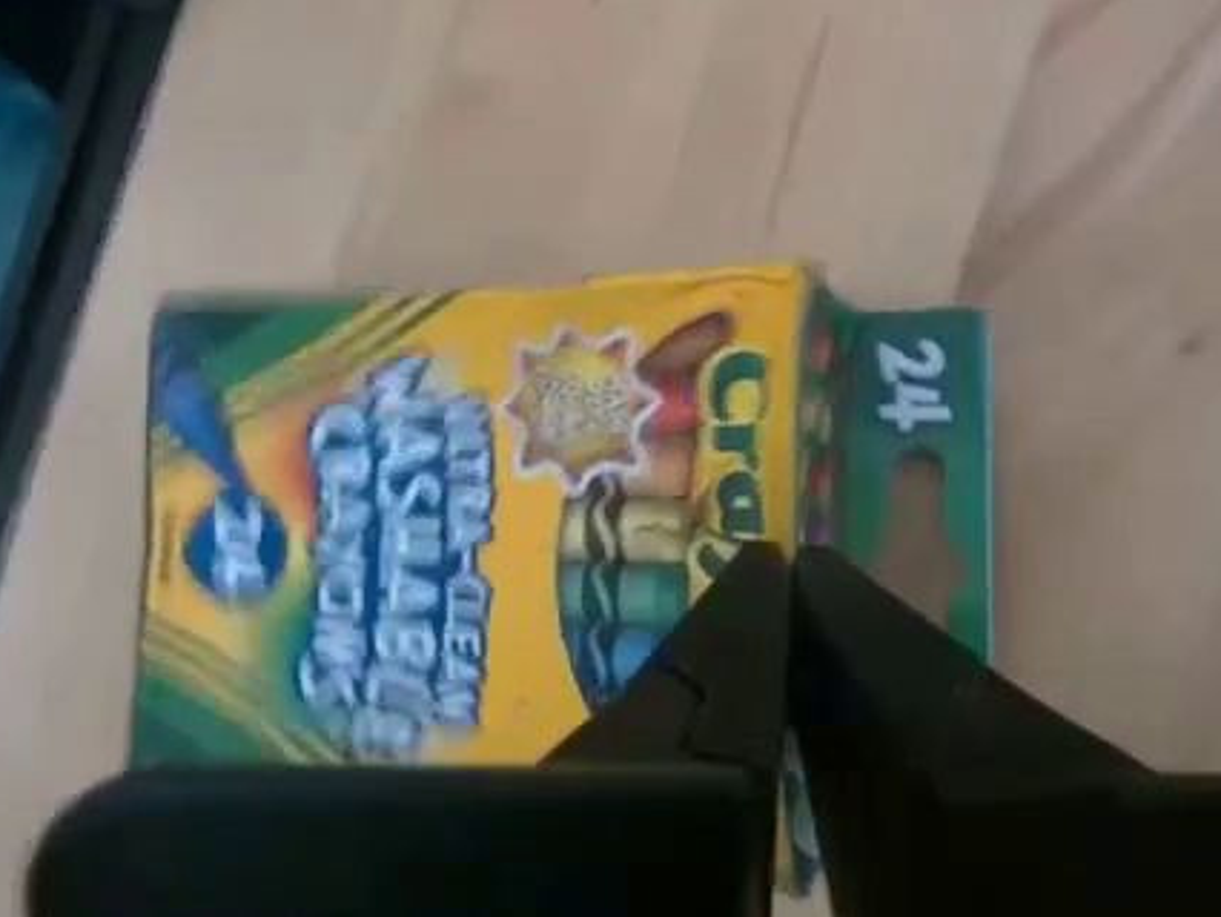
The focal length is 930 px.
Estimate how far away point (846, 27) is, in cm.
13.3
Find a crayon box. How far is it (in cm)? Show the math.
Pixel: (494, 514)
Opposite edges: (146, 541), (990, 493)
Apparent size = sqrt((990 - 146)^2 + (541 - 493)^2) = 845 px
Real size ≈ 11.6 cm
Depth = focal length * real size / apparent size = 930 * 11.6 / 845 = 12.8 cm
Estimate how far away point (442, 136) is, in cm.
15.0
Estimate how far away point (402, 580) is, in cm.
12.0
